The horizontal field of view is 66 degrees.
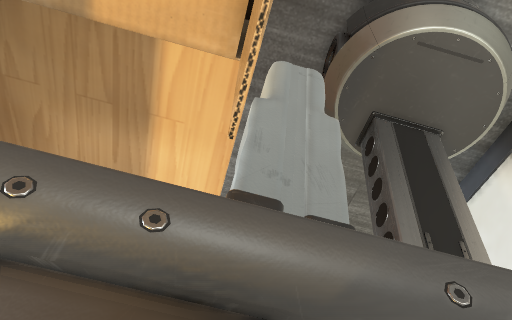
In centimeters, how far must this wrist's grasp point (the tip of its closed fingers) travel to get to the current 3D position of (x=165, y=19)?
20.5

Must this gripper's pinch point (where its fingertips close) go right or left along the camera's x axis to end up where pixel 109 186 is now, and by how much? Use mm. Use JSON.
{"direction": "left", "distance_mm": 37}

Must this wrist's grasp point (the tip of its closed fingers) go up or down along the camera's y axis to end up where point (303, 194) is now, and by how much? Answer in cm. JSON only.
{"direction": "down", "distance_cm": 3.5}

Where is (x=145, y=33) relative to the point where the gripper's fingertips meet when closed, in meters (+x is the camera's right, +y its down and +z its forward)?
(-0.105, -0.077, 0.176)

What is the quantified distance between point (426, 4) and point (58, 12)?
95.3 cm

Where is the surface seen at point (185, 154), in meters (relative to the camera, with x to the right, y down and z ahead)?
(-0.094, -0.007, 0.525)

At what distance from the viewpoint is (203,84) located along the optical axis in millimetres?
453

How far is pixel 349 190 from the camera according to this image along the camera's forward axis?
5.754 feet

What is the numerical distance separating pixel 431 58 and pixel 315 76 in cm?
106.1

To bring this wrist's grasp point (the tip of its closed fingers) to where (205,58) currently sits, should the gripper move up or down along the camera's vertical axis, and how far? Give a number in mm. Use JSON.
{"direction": "up", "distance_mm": 84}

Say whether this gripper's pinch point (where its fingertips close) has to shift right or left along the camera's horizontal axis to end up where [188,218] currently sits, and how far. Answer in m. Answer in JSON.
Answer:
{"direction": "left", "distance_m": 0.024}

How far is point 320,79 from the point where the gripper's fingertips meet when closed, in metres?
0.015

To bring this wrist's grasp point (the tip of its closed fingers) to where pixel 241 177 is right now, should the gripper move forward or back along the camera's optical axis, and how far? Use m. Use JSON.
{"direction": "back", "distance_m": 0.059}

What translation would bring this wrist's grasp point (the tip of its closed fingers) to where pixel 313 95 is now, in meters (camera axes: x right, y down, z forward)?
(0.005, 0.006, -0.022)

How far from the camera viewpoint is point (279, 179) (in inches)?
3.67

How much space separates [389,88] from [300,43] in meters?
0.366

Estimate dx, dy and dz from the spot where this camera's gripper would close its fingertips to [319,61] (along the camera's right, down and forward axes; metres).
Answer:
(0.209, -0.318, 1.228)

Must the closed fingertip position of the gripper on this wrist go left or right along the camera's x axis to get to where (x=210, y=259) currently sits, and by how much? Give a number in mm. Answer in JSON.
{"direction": "left", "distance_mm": 20}

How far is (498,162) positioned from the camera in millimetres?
1454

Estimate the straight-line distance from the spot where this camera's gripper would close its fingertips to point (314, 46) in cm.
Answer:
126.2
